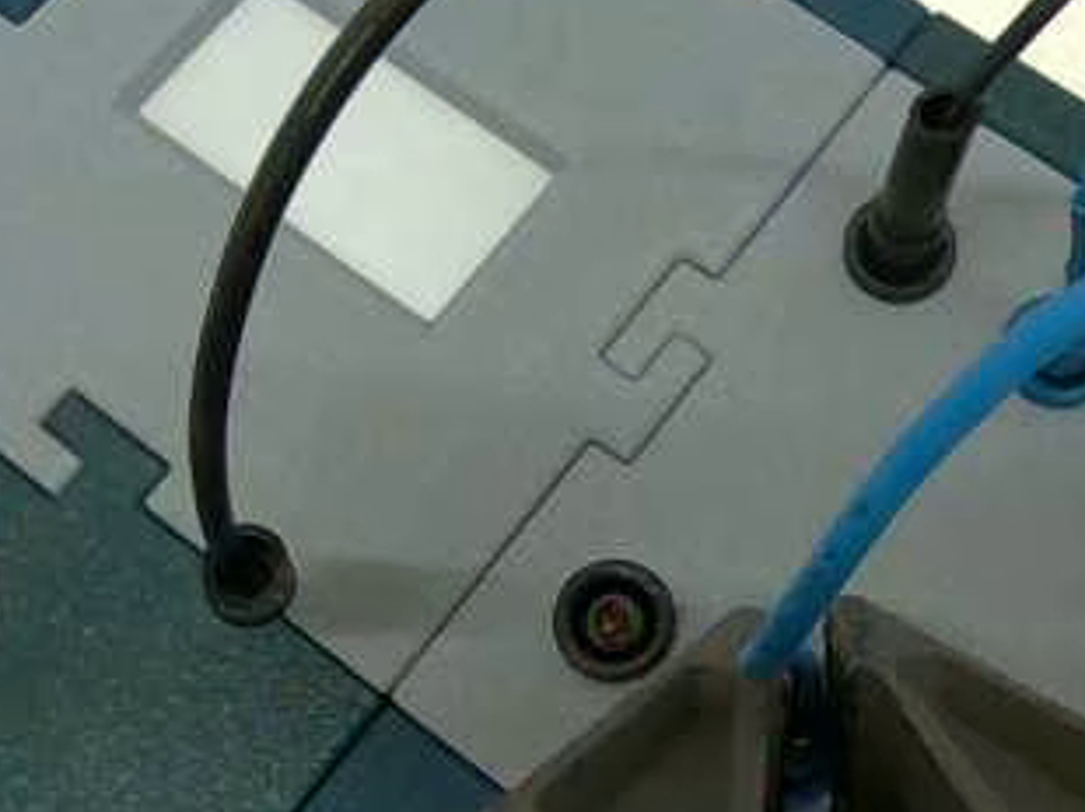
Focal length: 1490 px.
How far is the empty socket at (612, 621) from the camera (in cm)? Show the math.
True span ≈ 1.4 cm
Endpoints: (554, 621), (677, 621)
Span in the image = 677 - 554 = 123 px
Distance = focal length * true span / span in the image = 1490 * 1.4 / 123 = 17.0 cm
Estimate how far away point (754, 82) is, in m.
0.189
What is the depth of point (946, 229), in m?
0.177
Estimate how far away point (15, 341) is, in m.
0.178
